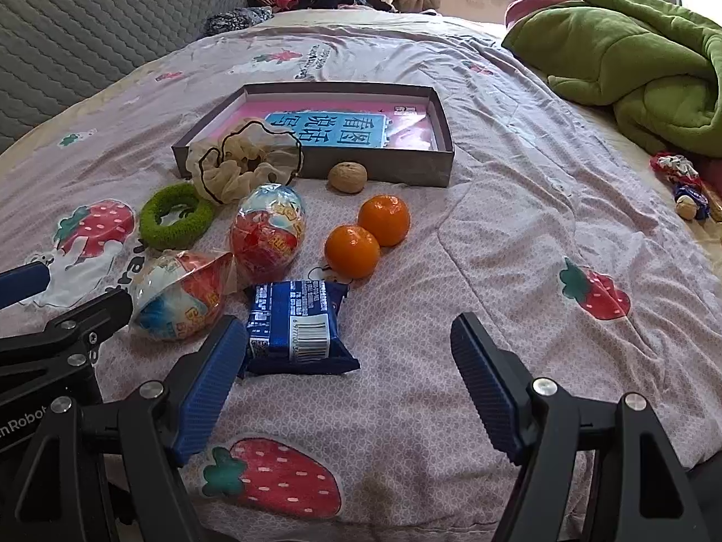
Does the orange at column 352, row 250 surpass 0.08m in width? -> no
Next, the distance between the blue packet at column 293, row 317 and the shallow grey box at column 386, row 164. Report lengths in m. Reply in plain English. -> About 0.186m.
